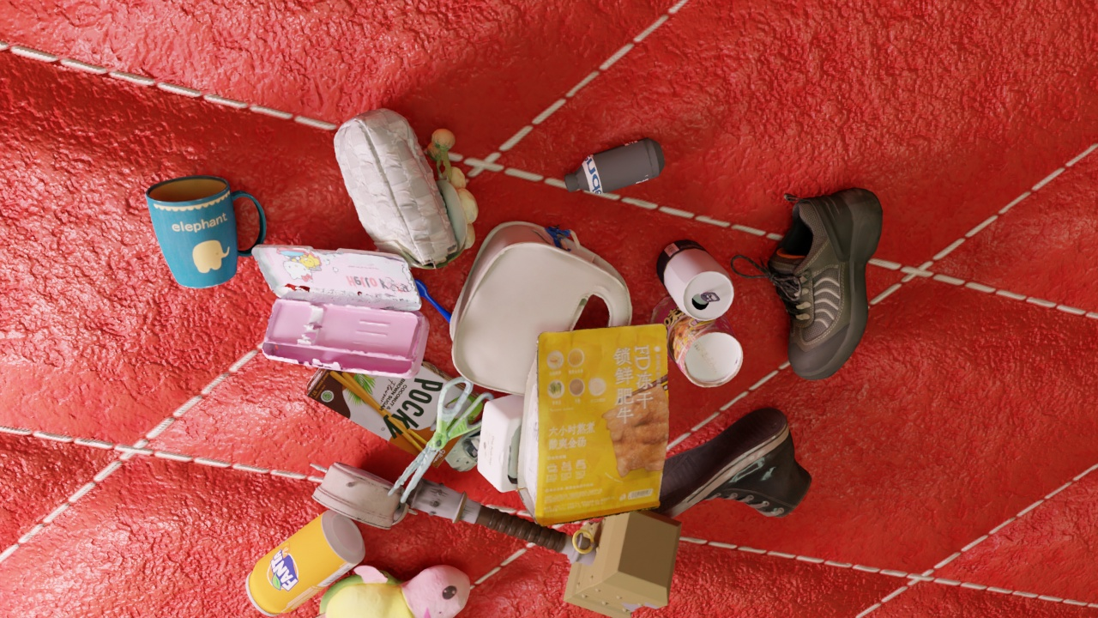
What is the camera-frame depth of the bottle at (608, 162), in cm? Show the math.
Opposite edges: (565, 184), (663, 154)
Real span parallel to the image plane: about 11.4 cm
Span in the image = sqrt((663 - 565)^2 + (184 - 154)^2) = 102 px
Focal length: about 790 px
Distance from the camera = focal length * real span / span in the image = 790 * 11.4 / 102 = 88.3 cm
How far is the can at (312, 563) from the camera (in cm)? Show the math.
Opposite edges: (252, 603), (357, 526)
Real span parallel to the image plane: about 16.7 cm
Span in the image = sqrt((357 - 252)^2 + (603 - 526)^2) = 130 px
Distance from the camera = focal length * real span / span in the image = 790 * 16.7 / 130 = 101.5 cm
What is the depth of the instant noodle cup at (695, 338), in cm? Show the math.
Opposite edges: (666, 295), (719, 385)
Real span parallel to the image plane: about 12.4 cm
Span in the image = sqrt((719 - 666)^2 + (385 - 295)^2) = 104 px
Distance from the camera = focal length * real span / span in the image = 790 * 12.4 / 104 = 94.2 cm
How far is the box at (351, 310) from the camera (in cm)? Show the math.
Opposite edges: (267, 324), (428, 324)
Real span parallel to the image plane: about 17.6 cm
Span in the image = 428 - 267 = 161 px
Distance from the camera = focal length * real span / span in the image = 790 * 17.6 / 161 = 86.4 cm
